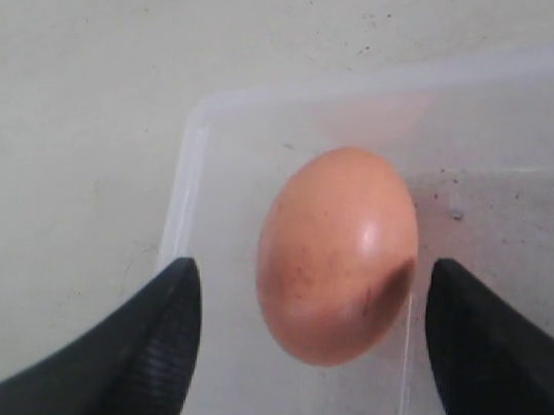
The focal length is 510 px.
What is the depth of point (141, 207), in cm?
24.9
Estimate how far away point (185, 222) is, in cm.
22.6
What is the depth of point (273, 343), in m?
0.183
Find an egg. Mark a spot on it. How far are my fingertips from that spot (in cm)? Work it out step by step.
Where the fingertips would meet: pixel (316, 294), depth ≈ 12.0 cm
Egg: pixel (336, 255), depth ≈ 12.0 cm
Ahead = object depth - fingertip depth = 12.0 - 12.0 = 0.0 cm
Right of the fingertips ≈ 0.5 cm
Down from the fingertips ≈ -0.9 cm
Straight-line distance = sqrt(ahead^2 + right^2 + down^2) = sqrt(0.0^2 + 0.5^2 + (-0.9)^2) = 1.0 cm
